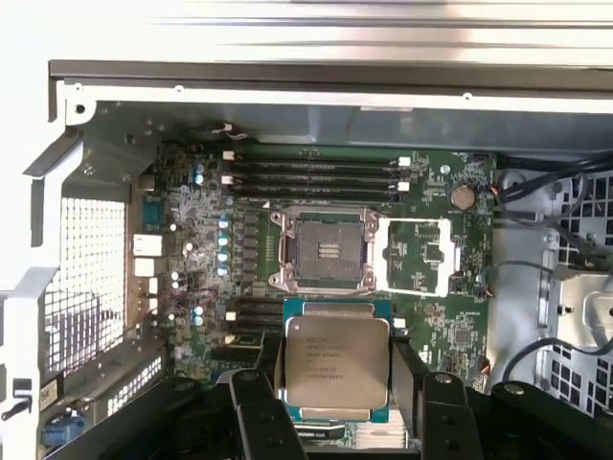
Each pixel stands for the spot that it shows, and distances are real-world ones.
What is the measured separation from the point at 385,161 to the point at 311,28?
16.8cm

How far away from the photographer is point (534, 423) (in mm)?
94

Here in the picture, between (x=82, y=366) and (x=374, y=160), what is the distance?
0.268 metres

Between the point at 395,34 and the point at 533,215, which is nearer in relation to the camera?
the point at 395,34

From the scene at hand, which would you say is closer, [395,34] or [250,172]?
[395,34]

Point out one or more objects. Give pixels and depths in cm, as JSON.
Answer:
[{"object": "cpu", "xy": [334, 360], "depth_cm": 15.5}]

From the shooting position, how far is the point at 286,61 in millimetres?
180

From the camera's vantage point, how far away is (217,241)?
33.5 cm

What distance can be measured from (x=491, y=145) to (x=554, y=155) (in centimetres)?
6.8

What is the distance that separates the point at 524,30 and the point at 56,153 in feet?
0.782

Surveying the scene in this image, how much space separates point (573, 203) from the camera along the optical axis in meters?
0.323

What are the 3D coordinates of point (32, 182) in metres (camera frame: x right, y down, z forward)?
(-0.147, -0.028, 0.200)

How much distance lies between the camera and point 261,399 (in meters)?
0.097

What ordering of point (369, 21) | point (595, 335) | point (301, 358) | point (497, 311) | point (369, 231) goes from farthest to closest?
point (497, 311)
point (369, 231)
point (595, 335)
point (369, 21)
point (301, 358)

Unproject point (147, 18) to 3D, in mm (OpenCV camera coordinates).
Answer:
(-76, -103, 178)

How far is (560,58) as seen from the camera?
0.572ft

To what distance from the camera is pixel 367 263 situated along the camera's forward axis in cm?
33.0

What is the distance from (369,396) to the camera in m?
0.155
